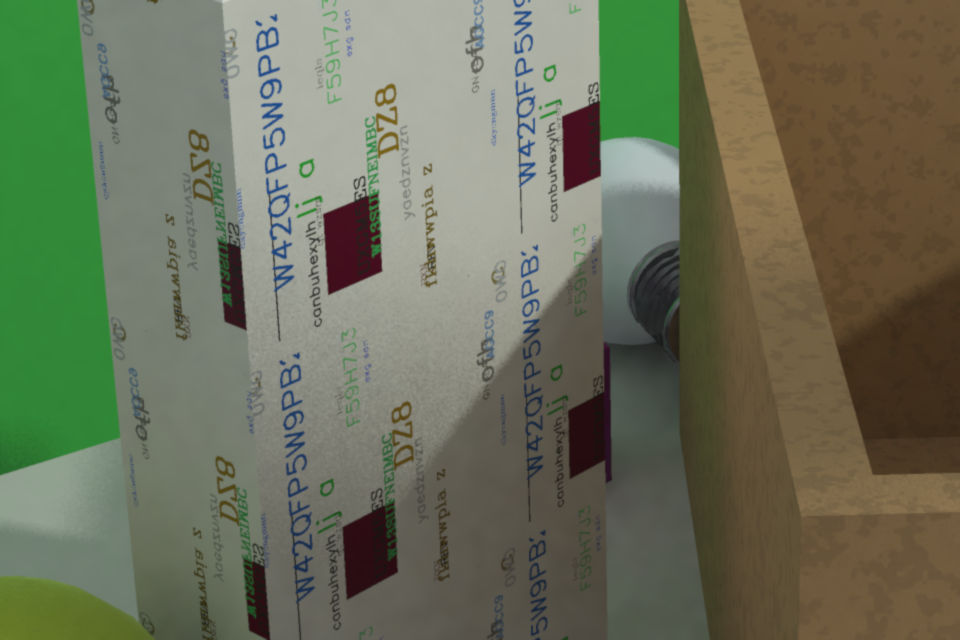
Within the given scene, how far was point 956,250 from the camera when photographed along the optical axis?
0.634m

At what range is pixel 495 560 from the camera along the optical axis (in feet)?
1.730

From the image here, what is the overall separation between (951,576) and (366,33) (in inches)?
5.68

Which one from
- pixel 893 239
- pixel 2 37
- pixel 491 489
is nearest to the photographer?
pixel 491 489

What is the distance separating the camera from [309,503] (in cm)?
48.3

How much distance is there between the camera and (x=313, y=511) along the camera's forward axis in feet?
1.588

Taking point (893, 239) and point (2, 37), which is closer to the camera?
point (893, 239)

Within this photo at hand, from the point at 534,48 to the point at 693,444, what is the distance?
0.149m

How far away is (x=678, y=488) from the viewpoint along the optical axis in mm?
641

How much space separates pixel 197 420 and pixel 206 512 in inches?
0.73

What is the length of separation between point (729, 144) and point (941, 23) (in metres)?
0.116

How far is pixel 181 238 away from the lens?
464mm

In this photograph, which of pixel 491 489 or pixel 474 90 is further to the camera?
pixel 491 489

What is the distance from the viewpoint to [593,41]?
0.506 meters

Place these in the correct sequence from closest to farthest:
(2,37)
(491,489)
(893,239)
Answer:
(491,489) → (893,239) → (2,37)

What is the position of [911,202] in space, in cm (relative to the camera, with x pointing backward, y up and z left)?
(-62.9, 2.8, -10.1)

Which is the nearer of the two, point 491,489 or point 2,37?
point 491,489

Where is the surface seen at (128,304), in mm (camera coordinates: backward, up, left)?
(-481, 3, 63)

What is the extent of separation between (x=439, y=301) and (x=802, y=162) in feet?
0.518

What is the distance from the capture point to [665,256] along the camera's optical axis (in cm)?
67.1

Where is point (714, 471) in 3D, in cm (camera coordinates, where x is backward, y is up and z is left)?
(-55.0, -3.1, -4.8)

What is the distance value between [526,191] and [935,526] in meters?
0.145

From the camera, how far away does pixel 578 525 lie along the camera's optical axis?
544 mm
